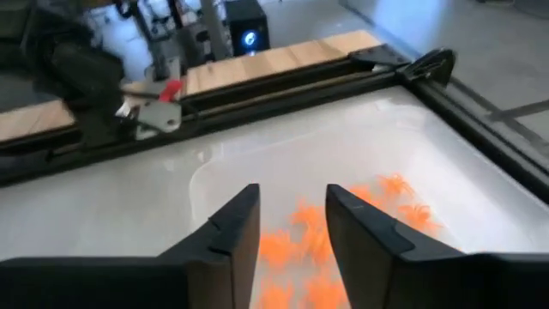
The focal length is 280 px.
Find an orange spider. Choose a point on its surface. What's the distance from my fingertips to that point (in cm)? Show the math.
Where the fingertips would meet: at (299, 201), depth ≈ 10.9 cm
Orange spider: at (277, 247), depth ≈ 21.8 cm
Ahead = object depth − fingertip depth = 21.8 − 10.9 = 10.9 cm
Right of the fingertips ≈ -0.6 cm
Down from the fingertips ≈ 5.5 cm
Straight-line distance = √(ahead² + right² + down²) = √(10.9² + (-0.6)² + 5.5²) = 12.2 cm
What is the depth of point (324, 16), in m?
2.681
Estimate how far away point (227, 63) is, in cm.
46.2
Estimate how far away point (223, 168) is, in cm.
28.7
